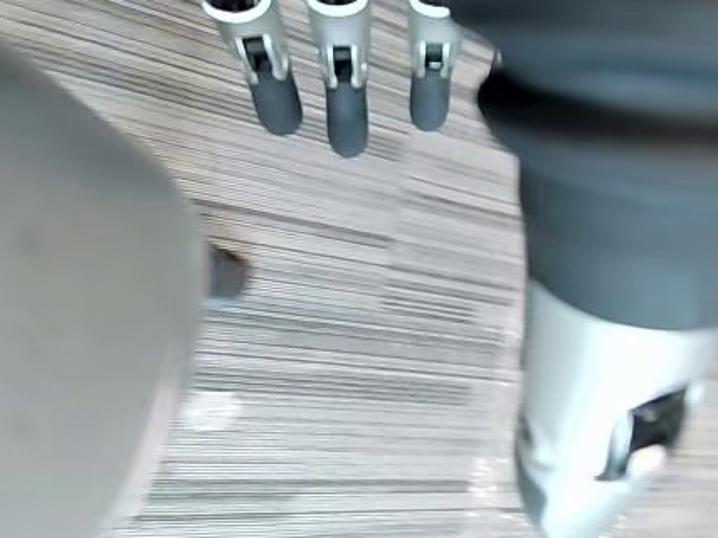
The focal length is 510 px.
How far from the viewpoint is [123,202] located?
14.3 centimetres

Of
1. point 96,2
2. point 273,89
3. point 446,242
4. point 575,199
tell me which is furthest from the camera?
point 446,242

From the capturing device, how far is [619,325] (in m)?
0.066

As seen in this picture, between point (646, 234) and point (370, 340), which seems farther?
point (370, 340)

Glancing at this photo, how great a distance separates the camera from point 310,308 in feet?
1.918

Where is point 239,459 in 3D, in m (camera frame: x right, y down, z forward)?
(-0.125, 0.200, 0.570)

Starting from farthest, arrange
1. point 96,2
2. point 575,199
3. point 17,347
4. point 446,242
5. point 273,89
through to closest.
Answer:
point 446,242 > point 96,2 > point 273,89 > point 17,347 > point 575,199

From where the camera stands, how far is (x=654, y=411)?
0.073 meters

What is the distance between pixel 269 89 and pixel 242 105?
42.3 cm

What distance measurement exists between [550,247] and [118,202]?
0.118 metres

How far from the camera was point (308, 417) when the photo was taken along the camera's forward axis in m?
0.592

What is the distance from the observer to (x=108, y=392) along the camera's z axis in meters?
0.132

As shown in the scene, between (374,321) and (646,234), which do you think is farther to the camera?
(374,321)

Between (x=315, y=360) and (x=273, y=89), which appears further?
(x=315, y=360)

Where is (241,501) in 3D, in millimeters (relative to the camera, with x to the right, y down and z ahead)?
(-123, 245, 573)

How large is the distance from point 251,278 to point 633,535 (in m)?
0.688

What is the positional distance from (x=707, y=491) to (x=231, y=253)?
2.767 feet

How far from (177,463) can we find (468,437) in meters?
0.345

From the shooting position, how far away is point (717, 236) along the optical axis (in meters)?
0.057

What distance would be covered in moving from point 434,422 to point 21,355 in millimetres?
585

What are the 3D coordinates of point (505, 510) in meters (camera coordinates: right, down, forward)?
(0.196, 0.318, 0.690)

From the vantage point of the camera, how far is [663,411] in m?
0.074

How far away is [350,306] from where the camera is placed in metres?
0.601
